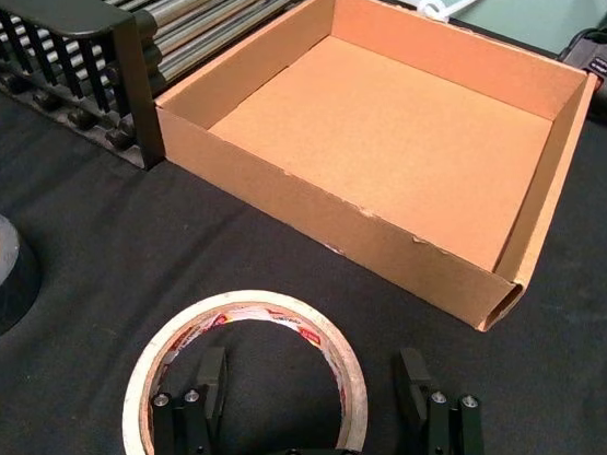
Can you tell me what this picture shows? A gripper's two dark fingers are over a black cloth with a roll of tape between them, near an open cardboard box and a black rack holding metal rollers.
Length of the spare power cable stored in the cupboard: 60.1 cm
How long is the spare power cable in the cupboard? 60.1 cm
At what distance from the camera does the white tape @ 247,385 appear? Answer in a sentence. That's 6.9 in.
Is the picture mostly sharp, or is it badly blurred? Mostly sharp
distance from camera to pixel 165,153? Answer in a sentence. The camera is 9.9 in from pixel 165,153.
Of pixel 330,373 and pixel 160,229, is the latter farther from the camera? yes
